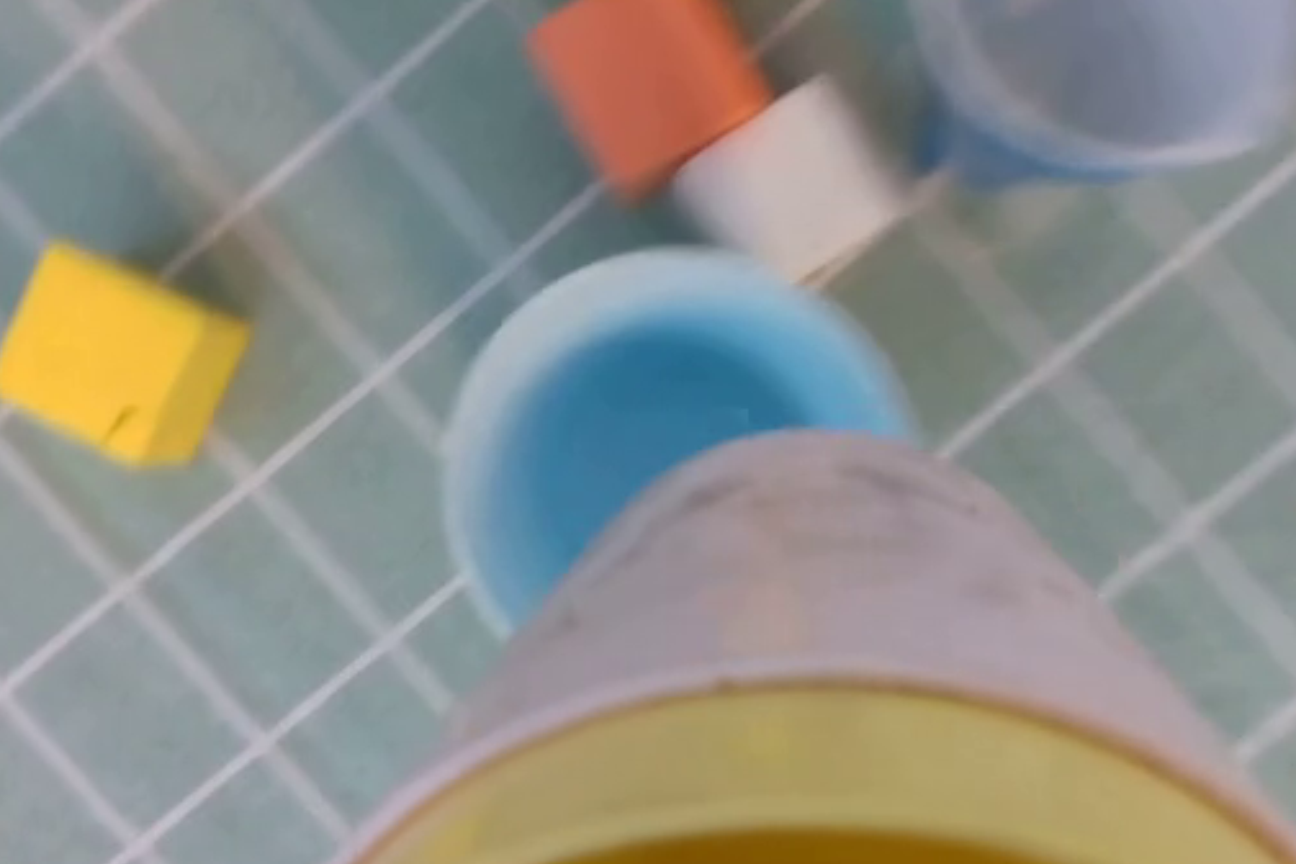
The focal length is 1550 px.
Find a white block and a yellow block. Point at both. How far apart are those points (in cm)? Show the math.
White block: at (795, 189), depth: about 31.5 cm
Yellow block: at (109, 356), depth: about 33.0 cm
Offset in the image plane: about 14.7 cm
Depth offset = 33.0 - 31.5 = 1.5 cm
Distance = sqrt(offset in the image plane^2 + depth offset^2) = sqrt(14.7^2 + 1.5^2) = 14.8 cm
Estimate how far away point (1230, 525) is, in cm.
34.4
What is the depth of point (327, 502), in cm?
35.9
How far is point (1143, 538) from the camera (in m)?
0.345
